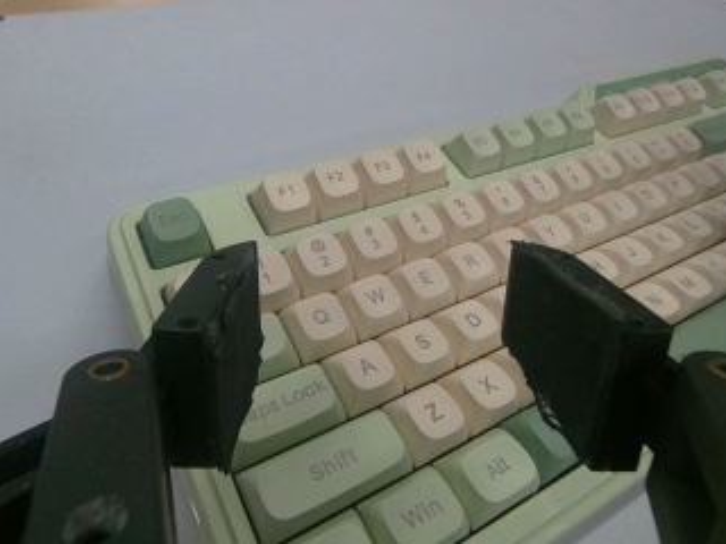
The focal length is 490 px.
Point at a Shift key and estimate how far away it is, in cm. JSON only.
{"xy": [298, 488], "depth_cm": 11.3}
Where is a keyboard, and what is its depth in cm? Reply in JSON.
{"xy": [398, 447], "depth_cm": 12.2}
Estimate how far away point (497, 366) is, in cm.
14.3
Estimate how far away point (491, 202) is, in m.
0.178
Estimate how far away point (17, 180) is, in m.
0.203
